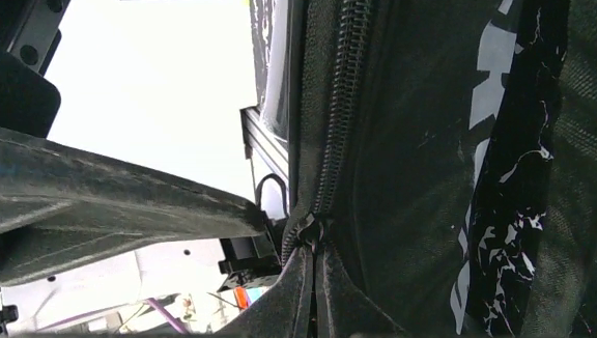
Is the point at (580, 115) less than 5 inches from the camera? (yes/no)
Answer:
no
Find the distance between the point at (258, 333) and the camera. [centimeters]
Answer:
7.6 centimeters
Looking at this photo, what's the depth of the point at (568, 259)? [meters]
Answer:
0.234 meters
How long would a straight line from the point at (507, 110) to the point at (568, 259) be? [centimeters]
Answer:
9.0 centimeters
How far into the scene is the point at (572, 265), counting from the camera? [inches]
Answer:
9.1 inches
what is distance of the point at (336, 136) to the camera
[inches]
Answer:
4.6 inches
